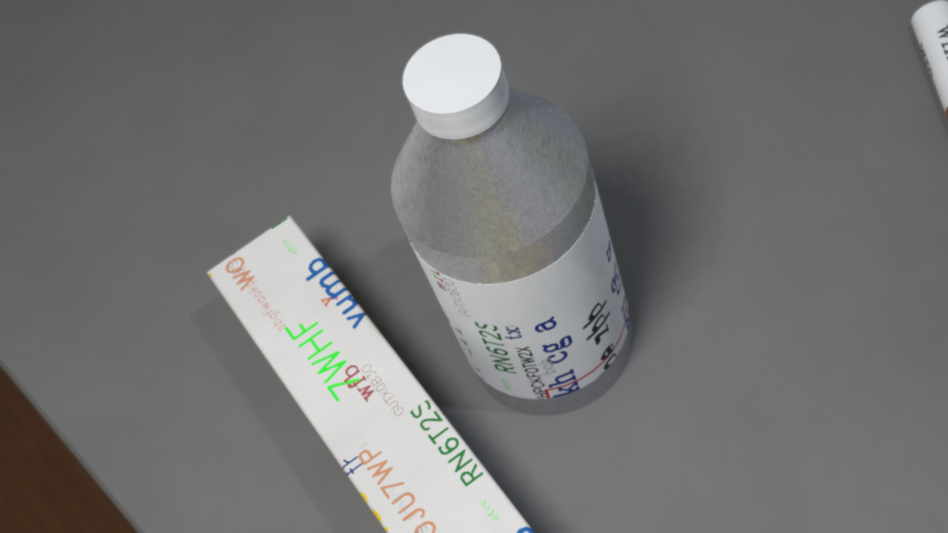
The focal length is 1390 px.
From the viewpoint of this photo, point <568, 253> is 0.455 m away.
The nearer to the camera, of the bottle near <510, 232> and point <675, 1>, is the bottle near <510, 232>.
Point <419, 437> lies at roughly 0.495 m from the camera.
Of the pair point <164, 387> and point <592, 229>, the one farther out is point <164, 387>.
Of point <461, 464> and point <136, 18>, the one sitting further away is point <136, 18>.
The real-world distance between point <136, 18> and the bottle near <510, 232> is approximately 0.345 m.
